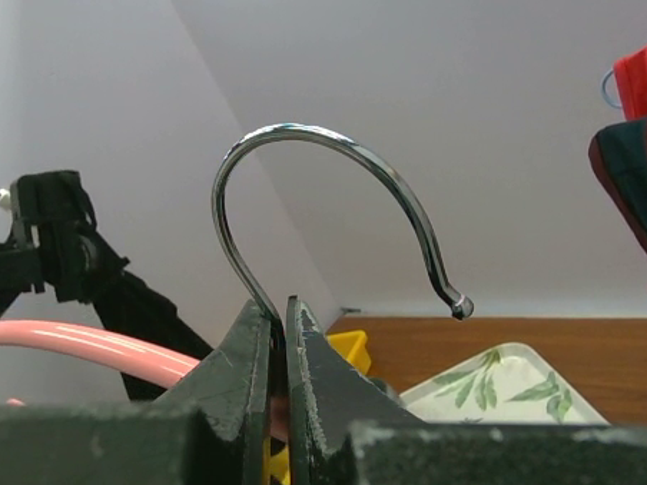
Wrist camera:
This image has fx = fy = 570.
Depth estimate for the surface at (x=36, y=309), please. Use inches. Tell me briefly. The surface at (x=36, y=309) sits 32.8 inches from the camera.
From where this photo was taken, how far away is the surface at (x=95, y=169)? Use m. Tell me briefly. The surface at (x=95, y=169) lies at roughly 0.925 meters from the camera.
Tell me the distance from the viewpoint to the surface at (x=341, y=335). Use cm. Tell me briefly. The range from the camera to the surface at (x=341, y=335) is 103.4 centimeters.
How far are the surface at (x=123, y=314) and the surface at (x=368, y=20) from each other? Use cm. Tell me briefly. distance from the surface at (x=123, y=314) to the surface at (x=368, y=20) is roughly 55.3 centimeters
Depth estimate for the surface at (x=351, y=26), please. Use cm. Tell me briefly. Looking through the camera, the surface at (x=351, y=26) is about 86.5 centimeters away.
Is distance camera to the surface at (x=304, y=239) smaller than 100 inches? yes
